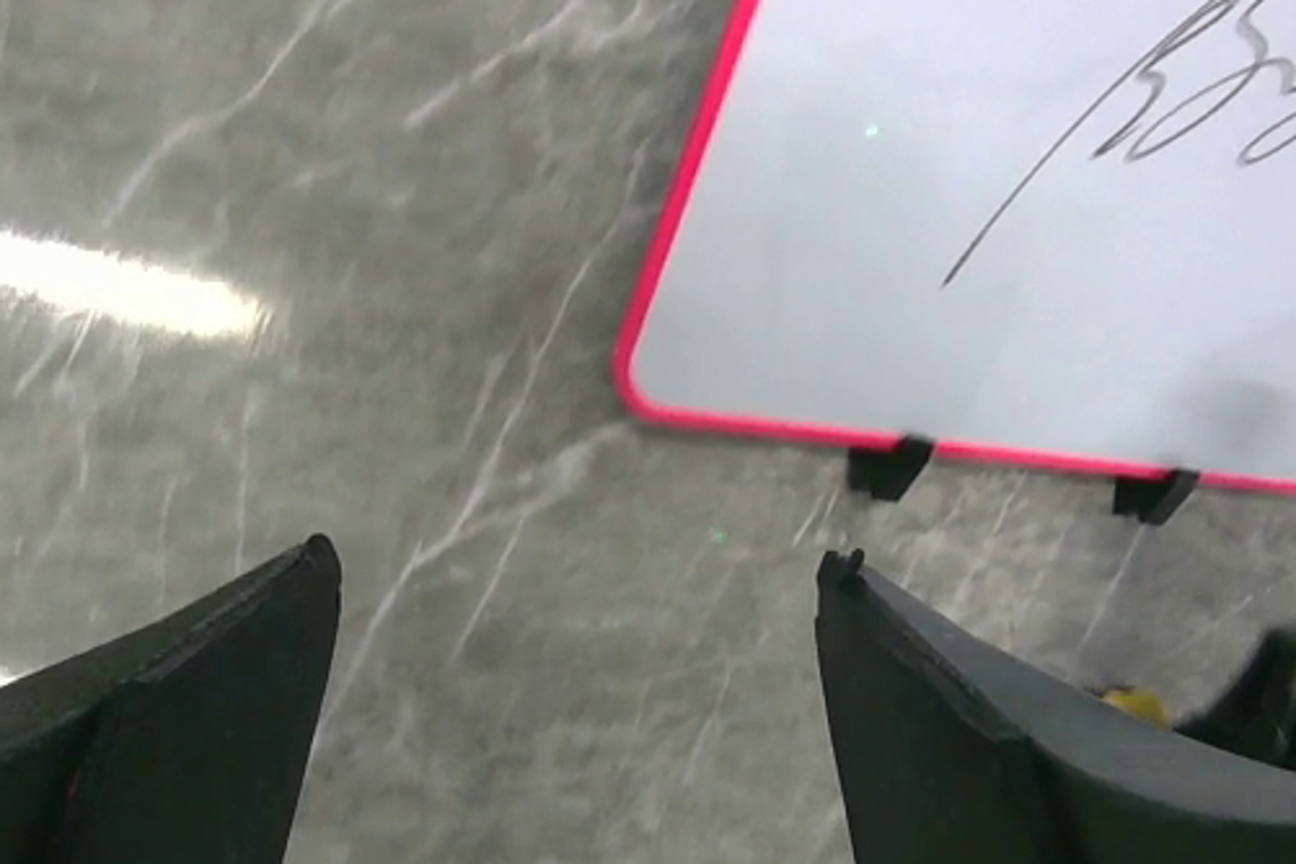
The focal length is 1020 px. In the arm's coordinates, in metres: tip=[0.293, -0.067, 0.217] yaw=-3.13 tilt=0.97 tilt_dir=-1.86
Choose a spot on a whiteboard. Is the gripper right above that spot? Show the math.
Whiteboard: at (1064, 174)
Where the gripper would land: (358, 516)
Gap right in the image ≈ 0.208 m
Gap up in the image ≈ 0.116 m
Image right, in the arm's axes = (cos(yaw), sin(yaw)) = (cos(-3.13), sin(-3.13)) = (-1.000, -0.012)
Image up, in the arm's axes = (-sin(yaw), cos(yaw)) = (0.012, -1.000)
Move = gap right × image right + gap up × image up = 0.208 × (-1.000, -0.012) + 0.116 × (0.012, -1.000) = (-0.207, -0.118) m
Target = tip + move = (0.293, -0.067) + (-0.207, -0.118) = (0.086, -0.185) m
Length of the move = √((-0.207)² + (-0.118)²) = 0.238 m
Lined up (within 0.02 m)? 0.238 ≥ 0.02, so no
